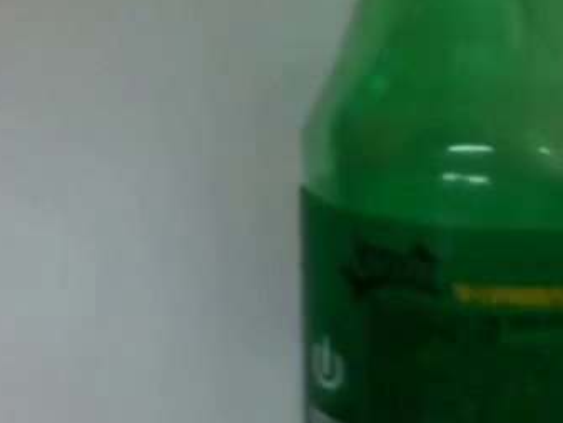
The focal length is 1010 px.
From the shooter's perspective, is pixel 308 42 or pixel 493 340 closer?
pixel 493 340

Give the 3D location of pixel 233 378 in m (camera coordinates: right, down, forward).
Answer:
(-0.010, 0.035, 0.210)

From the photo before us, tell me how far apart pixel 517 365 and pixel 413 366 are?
1.5cm

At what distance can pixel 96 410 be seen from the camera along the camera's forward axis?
8.26 inches

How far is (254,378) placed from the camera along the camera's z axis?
8.26 inches

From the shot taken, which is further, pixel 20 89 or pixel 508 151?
pixel 20 89

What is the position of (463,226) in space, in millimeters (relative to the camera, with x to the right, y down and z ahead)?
(27, 2, 149)

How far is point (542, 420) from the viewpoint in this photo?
152mm

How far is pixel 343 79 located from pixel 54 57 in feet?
0.184

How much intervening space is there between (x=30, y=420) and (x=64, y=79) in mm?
70

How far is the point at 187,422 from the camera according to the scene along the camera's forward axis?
0.211m

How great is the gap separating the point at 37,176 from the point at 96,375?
4.2 cm

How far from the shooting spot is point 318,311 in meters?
0.168

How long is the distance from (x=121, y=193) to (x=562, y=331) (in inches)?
3.66

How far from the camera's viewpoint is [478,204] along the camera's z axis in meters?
0.149

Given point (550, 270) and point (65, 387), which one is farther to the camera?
point (65, 387)

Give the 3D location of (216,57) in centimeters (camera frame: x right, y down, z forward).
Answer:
(-1.3, -3.0, 20.0)

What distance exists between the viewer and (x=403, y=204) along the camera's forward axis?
153 millimetres

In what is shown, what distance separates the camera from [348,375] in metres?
0.162

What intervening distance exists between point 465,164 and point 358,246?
20 millimetres

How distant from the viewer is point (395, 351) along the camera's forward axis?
156 mm
